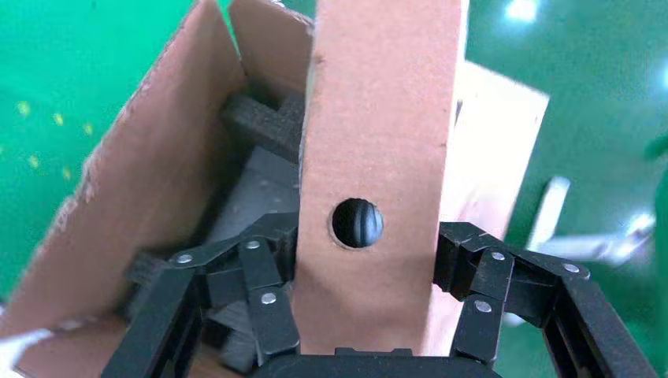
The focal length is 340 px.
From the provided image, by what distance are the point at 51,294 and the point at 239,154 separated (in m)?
0.308

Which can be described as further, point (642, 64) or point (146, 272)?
point (642, 64)

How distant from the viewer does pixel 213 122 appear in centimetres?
48.4

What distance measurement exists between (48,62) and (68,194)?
0.701ft

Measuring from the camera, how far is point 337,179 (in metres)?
0.121

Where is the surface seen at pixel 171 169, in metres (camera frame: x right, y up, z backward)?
(-0.213, 0.030, -0.441)

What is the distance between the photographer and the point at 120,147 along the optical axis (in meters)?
0.337

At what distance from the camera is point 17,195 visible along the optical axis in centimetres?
51.5

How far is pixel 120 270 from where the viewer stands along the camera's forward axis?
0.434m

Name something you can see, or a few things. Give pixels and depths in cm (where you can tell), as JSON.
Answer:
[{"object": "black foam inserts", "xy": [260, 126], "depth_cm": 47.7}, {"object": "box", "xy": [379, 157]}]

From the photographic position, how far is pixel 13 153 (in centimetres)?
52.0

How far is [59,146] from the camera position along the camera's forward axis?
526 mm

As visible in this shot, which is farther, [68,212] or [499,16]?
[499,16]

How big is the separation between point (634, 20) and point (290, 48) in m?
0.685

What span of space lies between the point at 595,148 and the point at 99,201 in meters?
0.775

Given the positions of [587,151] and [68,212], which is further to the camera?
[587,151]

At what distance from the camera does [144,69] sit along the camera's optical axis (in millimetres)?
547

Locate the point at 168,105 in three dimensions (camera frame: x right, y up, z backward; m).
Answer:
(-0.185, 0.096, -0.376)
